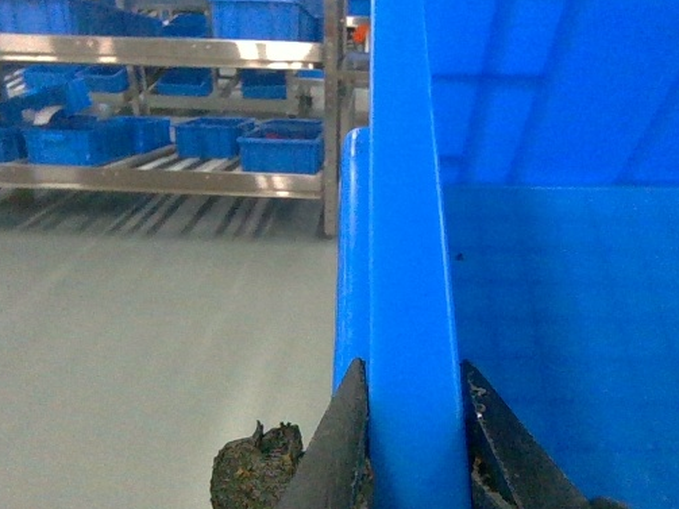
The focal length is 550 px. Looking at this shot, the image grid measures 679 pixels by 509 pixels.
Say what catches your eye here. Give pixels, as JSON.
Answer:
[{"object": "small crates", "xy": [245, 146]}]

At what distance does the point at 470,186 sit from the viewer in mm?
308

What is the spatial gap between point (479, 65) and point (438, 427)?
0.654 feet

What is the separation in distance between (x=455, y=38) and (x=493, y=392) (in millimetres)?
187

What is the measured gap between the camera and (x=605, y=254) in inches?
11.16

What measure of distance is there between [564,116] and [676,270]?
101 millimetres

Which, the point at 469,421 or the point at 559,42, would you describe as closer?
the point at 469,421

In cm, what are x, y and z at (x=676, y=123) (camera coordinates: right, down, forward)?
(17.0, -6.6, 26.8)

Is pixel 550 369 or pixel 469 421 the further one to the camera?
pixel 550 369

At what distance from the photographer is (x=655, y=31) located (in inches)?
8.58

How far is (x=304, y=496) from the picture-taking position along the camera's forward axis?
0.07 meters

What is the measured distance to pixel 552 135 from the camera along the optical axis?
0.916 feet

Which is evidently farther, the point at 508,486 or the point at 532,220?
the point at 532,220

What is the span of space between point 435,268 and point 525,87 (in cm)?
18.4

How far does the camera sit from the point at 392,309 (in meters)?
0.10

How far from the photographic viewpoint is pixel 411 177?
112 millimetres

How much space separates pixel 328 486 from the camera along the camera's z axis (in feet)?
0.23

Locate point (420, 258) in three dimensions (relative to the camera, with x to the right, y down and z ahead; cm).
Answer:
(1.5, 0.1, 10.2)
